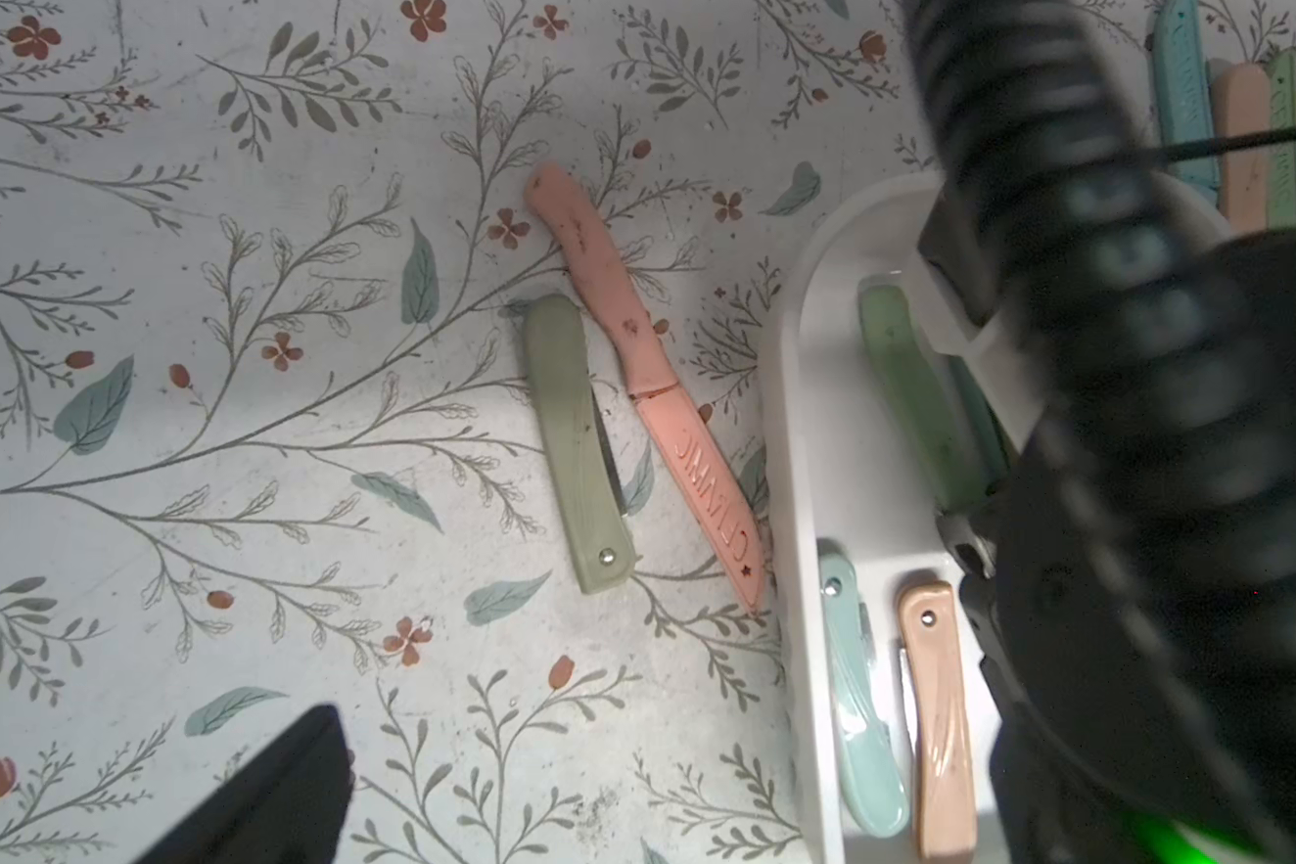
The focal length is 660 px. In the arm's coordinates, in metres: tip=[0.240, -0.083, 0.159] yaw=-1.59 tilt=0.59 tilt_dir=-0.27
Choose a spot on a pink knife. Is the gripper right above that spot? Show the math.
Pink knife: at (559, 200)
Where the gripper would land: (602, 556)
Error right in the picture ≈ -0.016 m
Error up in the picture ≈ 0.119 m
Picture right, in the arm's axes = (cos(yaw), sin(yaw)) = (cos(-1.59), sin(-1.59)) = (-0.019, -1.000)
Picture up, in the arm's axes = (-sin(yaw), cos(yaw)) = (1.000, -0.019)
Move = error right * picture right + error up * picture up = -0.016 * (-0.019, -1.000) + 0.119 * (1.000, -0.019) = (0.119, 0.014) m
Goal = tip + move = (0.240, -0.083) + (0.119, 0.014) = (0.359, -0.069) m
Length of the move = sqrt(0.119^2 + 0.014^2) = 0.120 m
Lined up (within 0.02 m)? 0.120 >= 0.02, so no
